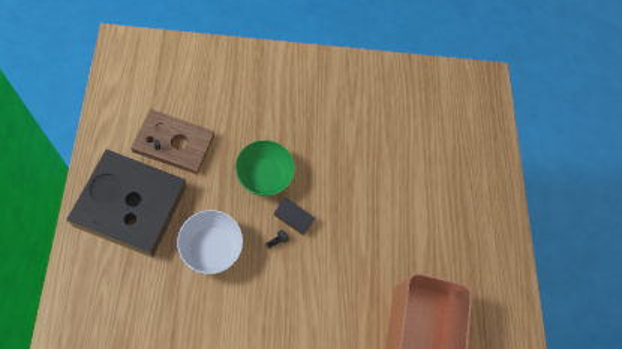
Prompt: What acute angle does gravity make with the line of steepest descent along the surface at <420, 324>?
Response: 90°

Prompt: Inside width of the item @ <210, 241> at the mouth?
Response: 0.096 m

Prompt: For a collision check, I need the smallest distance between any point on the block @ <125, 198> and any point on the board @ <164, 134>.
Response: 0.023 m

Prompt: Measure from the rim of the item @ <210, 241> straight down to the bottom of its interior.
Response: 0.041 m

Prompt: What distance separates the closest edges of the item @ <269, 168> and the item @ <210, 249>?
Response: 0.055 m

